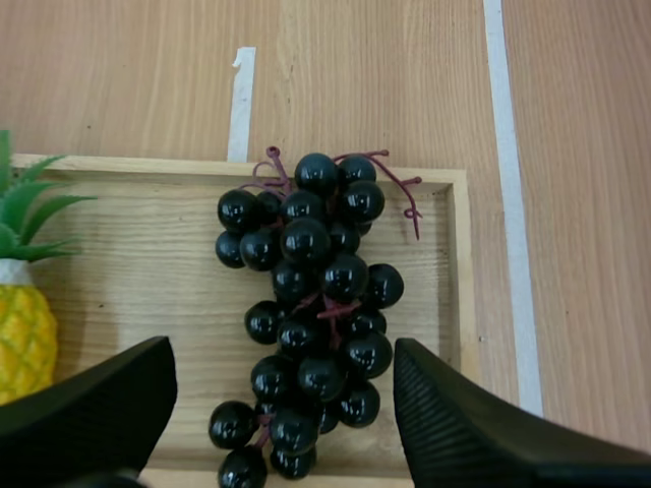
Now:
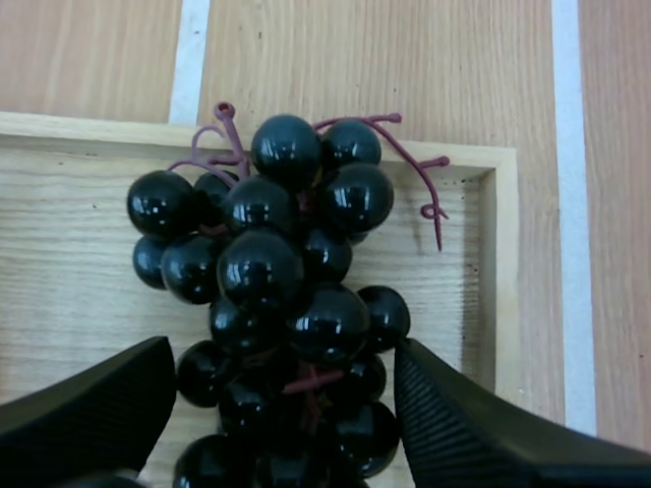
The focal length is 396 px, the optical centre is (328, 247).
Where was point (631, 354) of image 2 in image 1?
[560, 311]
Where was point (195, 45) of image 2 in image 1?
[244, 108]
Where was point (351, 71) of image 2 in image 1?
[353, 123]
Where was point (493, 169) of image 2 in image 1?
[451, 184]
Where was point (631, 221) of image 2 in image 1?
[554, 218]
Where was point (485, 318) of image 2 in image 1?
[452, 284]
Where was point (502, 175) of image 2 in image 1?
[458, 188]
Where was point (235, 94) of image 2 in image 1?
[273, 140]
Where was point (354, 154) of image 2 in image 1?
[359, 175]
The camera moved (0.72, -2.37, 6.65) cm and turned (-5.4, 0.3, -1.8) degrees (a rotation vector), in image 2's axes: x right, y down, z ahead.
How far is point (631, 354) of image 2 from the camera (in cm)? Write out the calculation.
Match in image 1: (560, 311)
Lens distortion: small
With the camera's turn undone = (560, 311) rotated by (5.4, -0.3, 1.8) degrees = (553, 280)
Shift in x = 553 − 631 = -78 px
Pixels from centre = 553 − 328 = 225 px
Depth = (focal length × move right − pixels from centre × move ahead) ÷ shift = (396 × 0.72 − 225 × 6.65) ÷ (-78) = (285.12 − 1496.25) ÷ (-78) = -1211.13 ÷ (-78) = 15.5 cm
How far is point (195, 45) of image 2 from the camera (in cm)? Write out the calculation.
Match in image 1: (244, 108)
Lens distortion: small
With the camera's turn undone = (244, 108) rotated by (5.4, -0.3, 1.8) degrees = (244, 62)
Shift in x = 244 − 195 = 49 px
Pixels from centre = 244 − 328 = -84 px
Depth = (focal length × move right − pixels from centre × move ahead) ÷ shift = (396 × 0.72 − (-84) × 6.65) ÷ 49 = (285.12 − (-558.6)) ÷ 49 = 843.72 ÷ 49 = 17.2 cm
